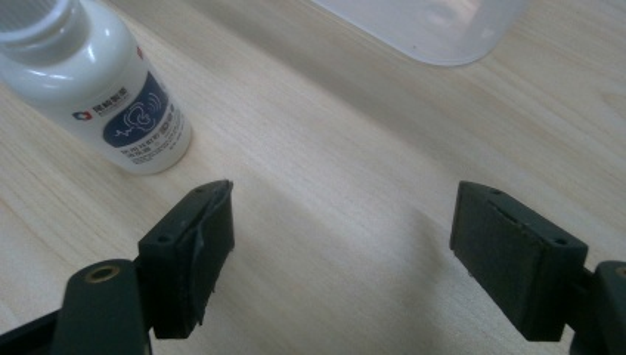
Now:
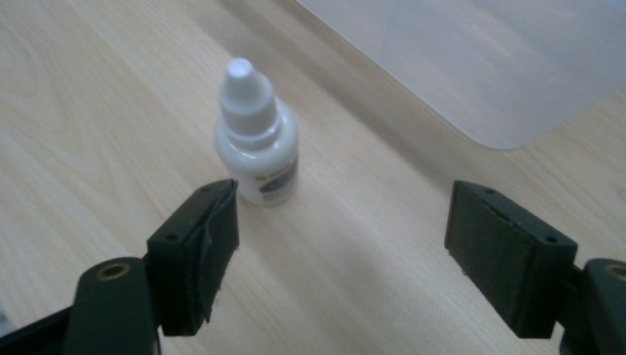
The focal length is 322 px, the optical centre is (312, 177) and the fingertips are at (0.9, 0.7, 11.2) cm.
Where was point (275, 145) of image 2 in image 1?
[88, 53]
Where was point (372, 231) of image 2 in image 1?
[294, 187]
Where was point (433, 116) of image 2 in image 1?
[364, 38]
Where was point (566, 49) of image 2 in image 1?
out of view
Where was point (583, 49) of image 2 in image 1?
out of view
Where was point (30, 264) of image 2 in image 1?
out of view
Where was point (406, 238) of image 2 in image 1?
[340, 190]
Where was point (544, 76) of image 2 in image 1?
out of view
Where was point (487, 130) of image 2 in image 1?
[433, 46]
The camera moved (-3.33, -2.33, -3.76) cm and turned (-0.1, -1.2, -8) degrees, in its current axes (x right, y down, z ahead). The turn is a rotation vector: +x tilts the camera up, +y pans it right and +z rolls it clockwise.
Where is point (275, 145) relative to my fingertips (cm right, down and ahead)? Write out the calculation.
Same point in image 1: (88, 53)
Lens distortion: small
Corrected for the turn = (88, 53) rotated by (0.1, 1.2, 8) degrees = (117, 25)
Disparity in x = 117 - 275 = -158 px
Pixels from centre = 117 - 312 = -195 px
Depth = (focal length * move right - pixels from centre * move ahead) / disparity = (322 * (-3.33) - (-195) * (-3.76)) / (-158) = (-1072.26 - 733.2) / (-158) = -1805.46 / (-158) = 11.4 cm
Right of the camera = (x - centre x) * depth / focal length = (275 - 312) * 11.4 / 322 = -1.3 cm
Down from the camera = (y - centre y) * depth / focal length = (145 - 177) * 11.4 / 322 = -1.1 cm
Offset = (right, down, depth) - fingertips = (-1.3, -1.1, 11.4) - (0.9, 0.7, 11.2) = (-2.2, -1.8, 0.2) cm
Between the fingers? maybe
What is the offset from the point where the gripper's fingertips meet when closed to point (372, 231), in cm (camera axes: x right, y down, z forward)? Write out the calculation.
Same point in image 1: (294, 187)
Lens distortion: small
Corrected for the turn = (294, 187) rotated by (0.1, 1.2, 8) degrees = (300, 184)
Disparity in x = 300 - 372 = -72 px
Pixels from centre = 300 - 312 = -12 px
Depth = (focal length * move right - pixels from centre * move ahead) / disparity = (322 * (-3.33) - (-12) * (-3.76)) / (-72) = (-1072.26 - 45.12) / (-72) = -1117.38 / (-72) = 15.5 cm
Right of the camera = (x - centre x) * depth / focal length = (372 - 312) * 15.5 / 322 = 2.9 cm
Down from the camera = (y - centre y) * depth / focal length = (231 - 177) * 15.5 / 322 = 2.6 cm
Offset = (right, down, depth) - fingertips = (2.9, 2.6, 15.5) - (0.9, 0.7, 11.2) = (2.0, 1.9, 4.3) cm
Between the fingers? no
